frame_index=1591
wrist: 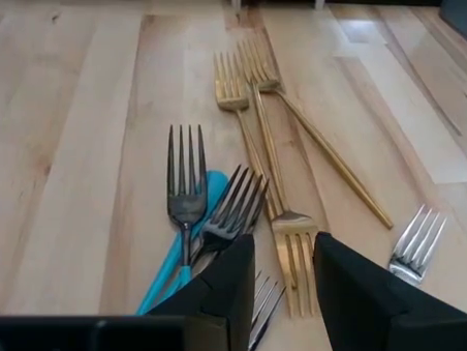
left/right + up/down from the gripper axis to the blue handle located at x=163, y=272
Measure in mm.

Move 62 millimetres to the left and 53 millimetres down to align with the blue handle located at x=163, y=272.

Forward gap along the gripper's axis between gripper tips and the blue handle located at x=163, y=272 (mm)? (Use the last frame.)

Around 60 millimetres forward.

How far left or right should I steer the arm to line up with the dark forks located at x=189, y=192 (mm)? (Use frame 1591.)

Around 55 millimetres to the left.

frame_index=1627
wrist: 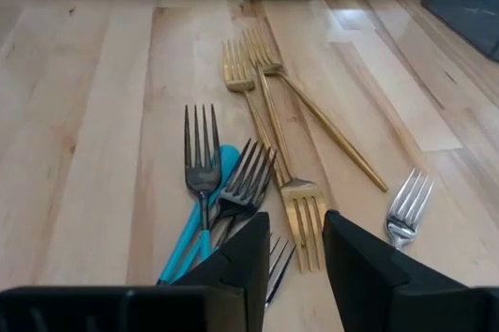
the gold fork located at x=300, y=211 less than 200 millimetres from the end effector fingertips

yes

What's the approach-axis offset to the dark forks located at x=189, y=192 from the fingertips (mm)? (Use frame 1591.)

I'd say 112 millimetres.

